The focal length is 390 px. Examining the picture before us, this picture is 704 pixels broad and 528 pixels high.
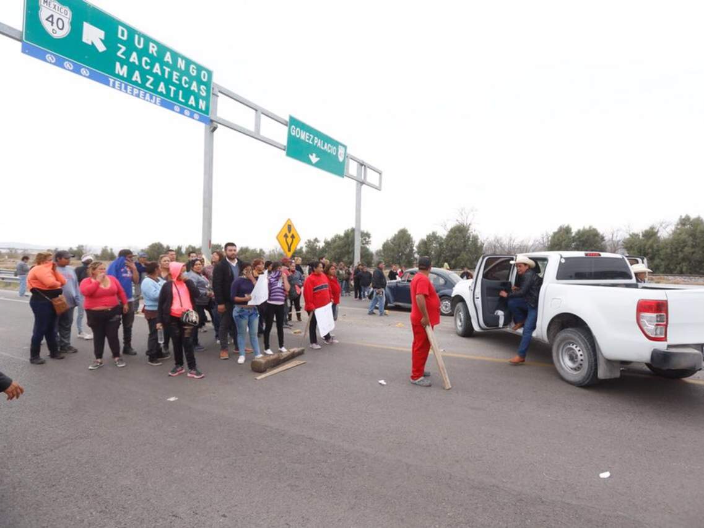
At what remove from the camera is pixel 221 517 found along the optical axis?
2.71m

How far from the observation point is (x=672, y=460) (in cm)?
331

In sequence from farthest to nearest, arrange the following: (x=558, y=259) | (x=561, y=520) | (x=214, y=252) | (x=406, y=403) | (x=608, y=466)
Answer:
(x=214, y=252), (x=558, y=259), (x=406, y=403), (x=608, y=466), (x=561, y=520)

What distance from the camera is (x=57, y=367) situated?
6407 mm

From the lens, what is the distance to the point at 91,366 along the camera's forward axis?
6310mm

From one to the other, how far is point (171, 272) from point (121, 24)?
6.72 meters

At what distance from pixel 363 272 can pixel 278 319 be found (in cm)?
1014

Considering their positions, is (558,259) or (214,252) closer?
(558,259)

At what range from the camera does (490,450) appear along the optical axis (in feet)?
11.6

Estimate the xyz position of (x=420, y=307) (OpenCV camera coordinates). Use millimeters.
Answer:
(926, 596, 5249)

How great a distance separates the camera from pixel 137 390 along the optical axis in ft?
17.4

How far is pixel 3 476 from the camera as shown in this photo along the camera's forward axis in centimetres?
323

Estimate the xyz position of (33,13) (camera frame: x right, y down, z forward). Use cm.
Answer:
(-609, -479, 774)

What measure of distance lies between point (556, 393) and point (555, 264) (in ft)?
6.84

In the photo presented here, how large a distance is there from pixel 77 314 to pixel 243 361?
4.52m

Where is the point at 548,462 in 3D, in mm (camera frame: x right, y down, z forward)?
(1698, 1712, 3301)

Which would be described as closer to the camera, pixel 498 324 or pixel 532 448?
pixel 532 448

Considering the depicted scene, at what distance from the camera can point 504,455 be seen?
11.3 ft

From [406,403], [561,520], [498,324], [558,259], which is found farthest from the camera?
[498,324]

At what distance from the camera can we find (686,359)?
409 centimetres

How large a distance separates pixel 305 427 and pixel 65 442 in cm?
225

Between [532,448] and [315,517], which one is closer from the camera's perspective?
[315,517]

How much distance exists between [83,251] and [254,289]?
44692 millimetres
